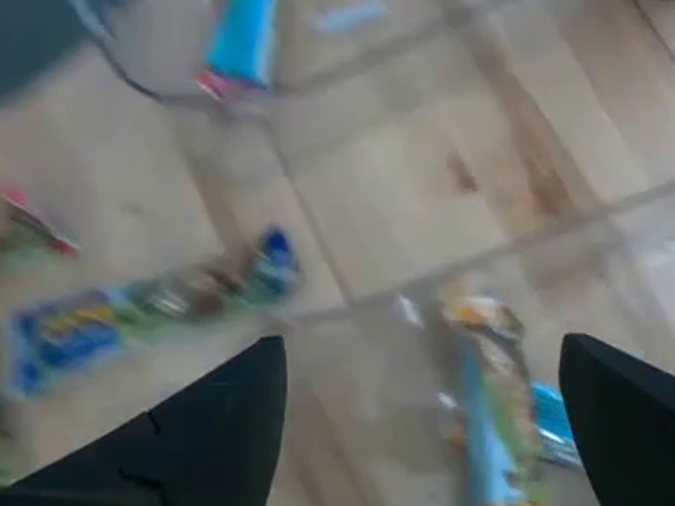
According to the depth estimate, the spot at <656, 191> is 30.5 centimetres from the camera.
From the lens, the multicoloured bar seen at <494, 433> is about 24.0 centimetres away.
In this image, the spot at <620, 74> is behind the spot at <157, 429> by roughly 24.9 centimetres.
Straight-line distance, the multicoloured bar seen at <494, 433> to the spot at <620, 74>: 21.6 centimetres.
